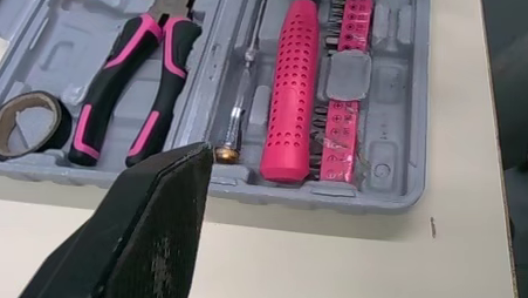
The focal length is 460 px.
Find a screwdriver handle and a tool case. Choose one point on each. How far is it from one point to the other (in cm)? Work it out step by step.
Screwdriver handle: pixel (138, 38), depth ≈ 27.1 cm
Tool case: pixel (57, 32), depth ≈ 29.4 cm
Difference in the image plane ≈ 6.3 cm
Depth difference = 29.4 - 27.1 = 2.3 cm
Total distance = √(difference in the image plane² + depth difference²) = √(6.3² + 2.3²) = 6.7 cm
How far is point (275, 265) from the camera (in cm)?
22.2
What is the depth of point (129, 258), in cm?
6.1
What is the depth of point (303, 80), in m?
0.250
